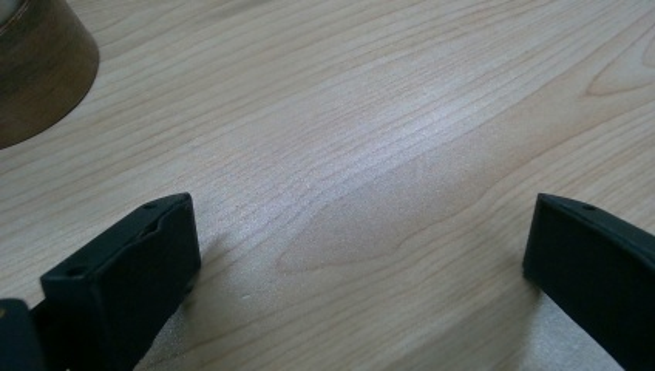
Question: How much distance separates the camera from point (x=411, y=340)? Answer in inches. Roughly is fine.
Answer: 3

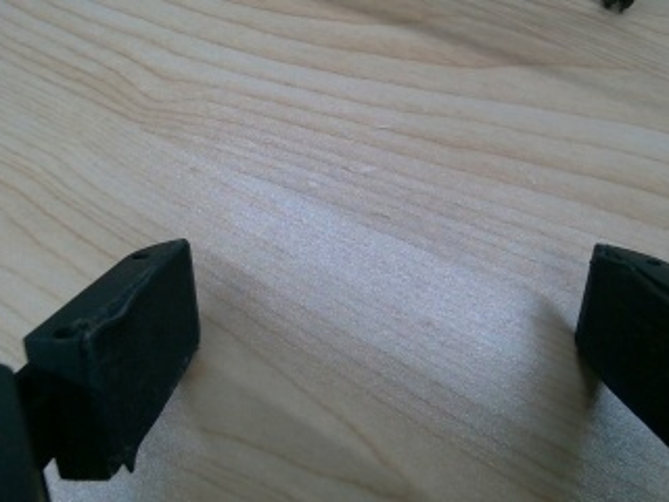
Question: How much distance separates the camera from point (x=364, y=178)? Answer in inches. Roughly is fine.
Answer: 5

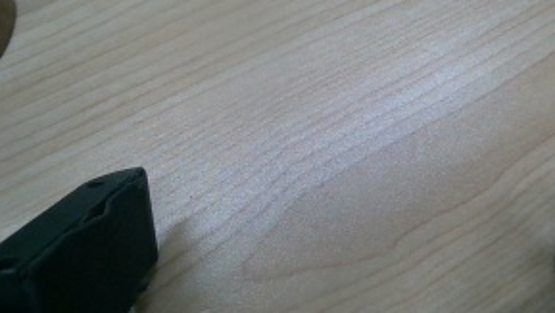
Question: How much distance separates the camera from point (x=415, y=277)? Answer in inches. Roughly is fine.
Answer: 4

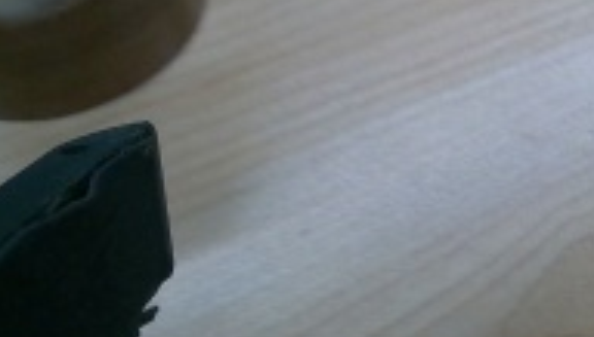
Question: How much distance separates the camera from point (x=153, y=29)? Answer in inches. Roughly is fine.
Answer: 6

